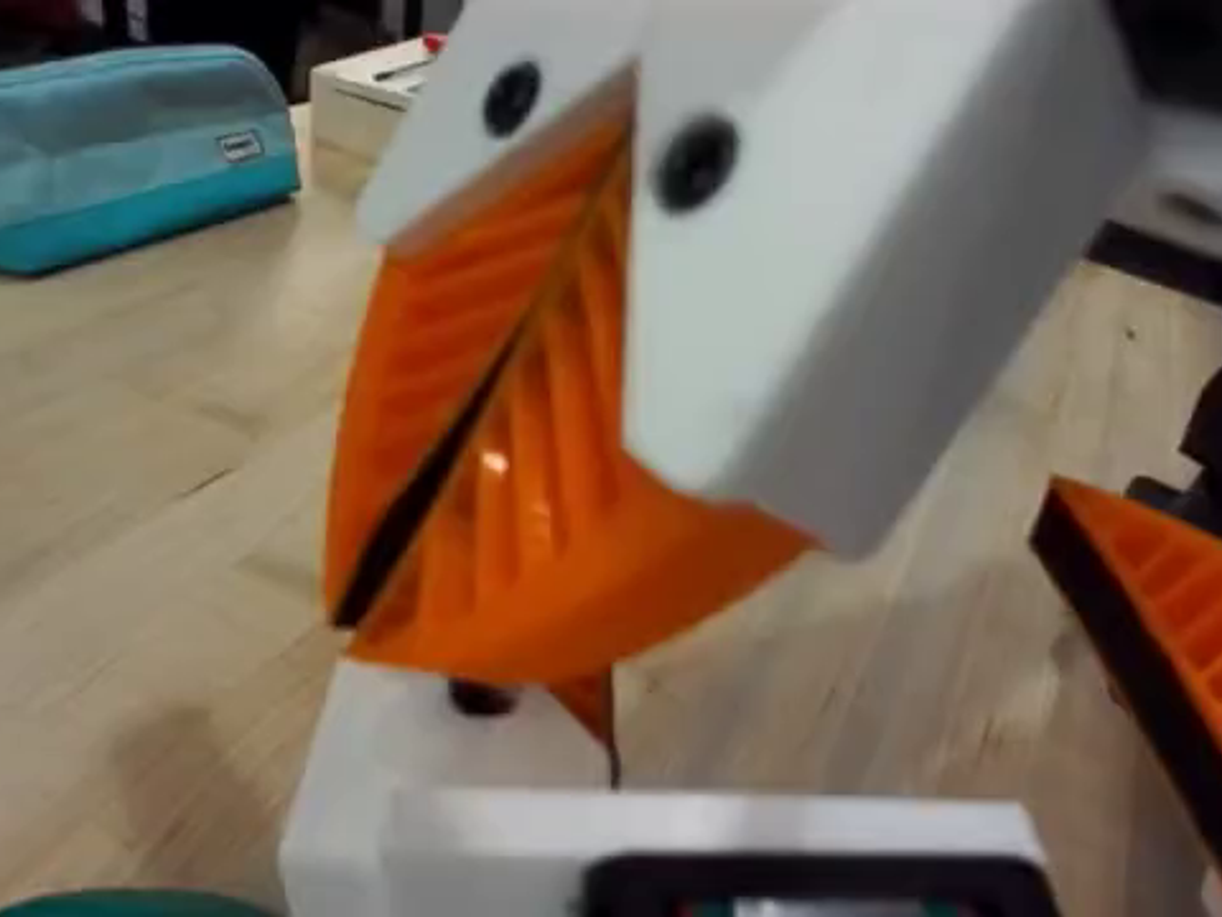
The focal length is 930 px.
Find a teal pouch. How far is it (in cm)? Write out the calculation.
Pixel: (90, 154)
Endpoints: (70, 60), (106, 252)
Size in the image = √((106 − 70)² + (252 − 60)²) = 195 px
Real size ≈ 10.3 cm
Depth = focal length × real size / size in the image = 930 × 10.3 / 195 = 49.1 cm
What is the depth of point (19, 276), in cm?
50.5
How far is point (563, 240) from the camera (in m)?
0.139
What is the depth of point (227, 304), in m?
0.520
